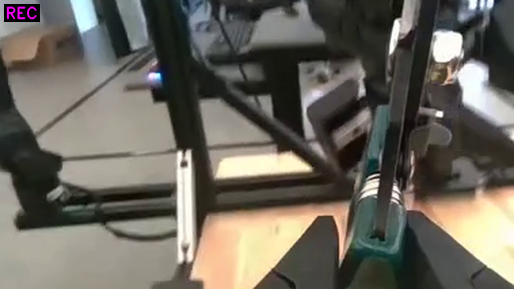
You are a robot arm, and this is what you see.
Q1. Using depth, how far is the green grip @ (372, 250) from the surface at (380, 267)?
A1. 0.004 m

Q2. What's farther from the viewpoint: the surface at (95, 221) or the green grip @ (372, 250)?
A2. the surface at (95, 221)

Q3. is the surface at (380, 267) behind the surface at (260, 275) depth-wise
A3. no

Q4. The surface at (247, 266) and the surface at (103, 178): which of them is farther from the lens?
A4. the surface at (103, 178)

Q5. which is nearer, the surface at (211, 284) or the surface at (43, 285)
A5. the surface at (211, 284)

